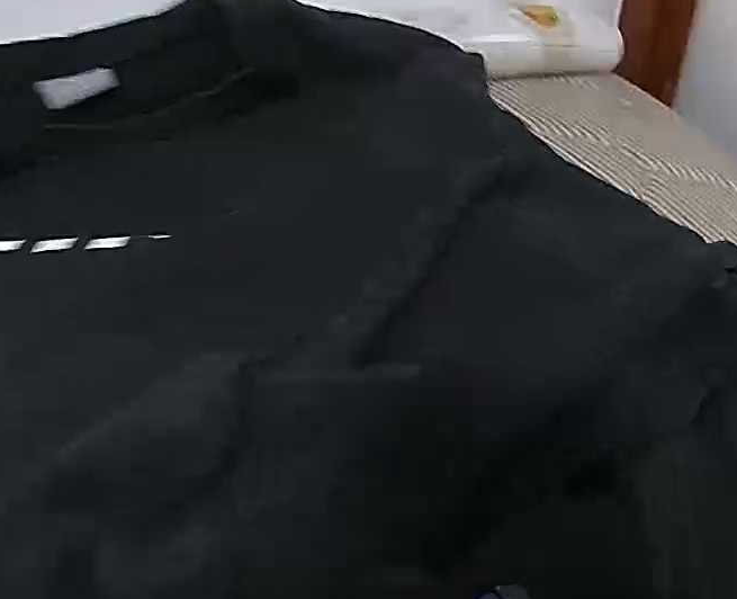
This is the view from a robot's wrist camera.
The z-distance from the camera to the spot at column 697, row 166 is 43.7 centimeters.
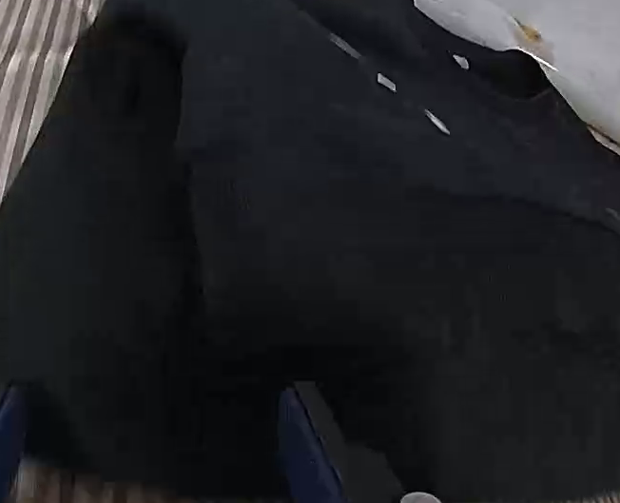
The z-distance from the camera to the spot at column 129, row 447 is 14.7 centimeters.
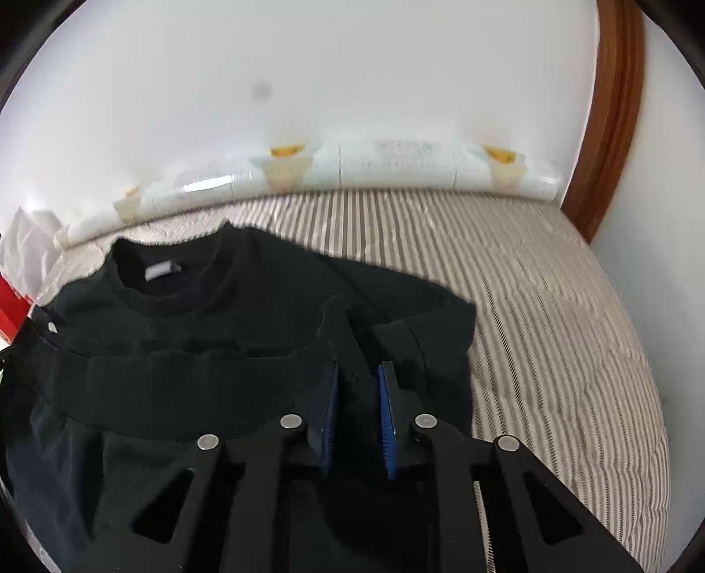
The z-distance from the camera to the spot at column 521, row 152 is 27.3 centimeters.
